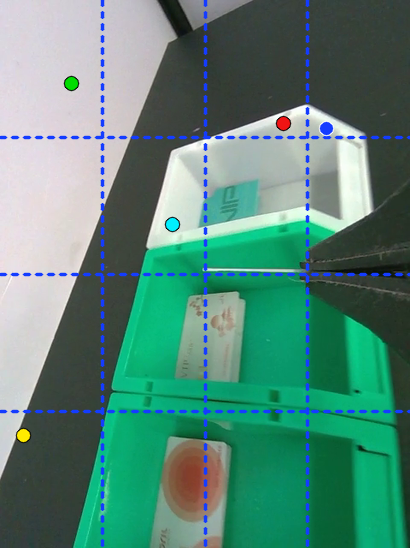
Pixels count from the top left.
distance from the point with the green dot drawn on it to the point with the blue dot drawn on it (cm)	39.9
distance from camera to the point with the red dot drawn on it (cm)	29.3
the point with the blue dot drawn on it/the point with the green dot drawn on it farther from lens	point with the green dot drawn on it
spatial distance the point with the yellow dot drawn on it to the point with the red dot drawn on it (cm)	43.1
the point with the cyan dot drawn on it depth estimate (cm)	32.0
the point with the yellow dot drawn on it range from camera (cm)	38.1
